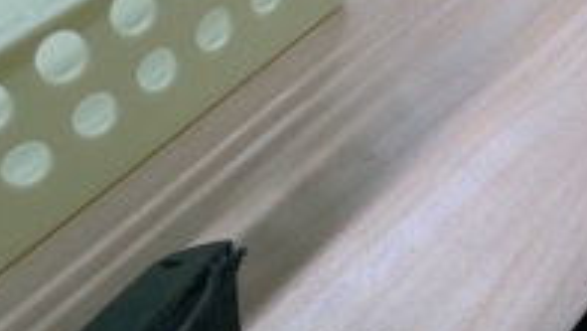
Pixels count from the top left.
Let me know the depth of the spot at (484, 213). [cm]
13.7 centimeters.

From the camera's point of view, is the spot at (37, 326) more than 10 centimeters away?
Yes.

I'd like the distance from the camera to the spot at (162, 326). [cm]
7.7 centimeters.

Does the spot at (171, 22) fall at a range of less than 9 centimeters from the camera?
No.

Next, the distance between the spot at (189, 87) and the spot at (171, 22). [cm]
1.8 centimeters.

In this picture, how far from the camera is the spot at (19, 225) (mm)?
137 millimeters.

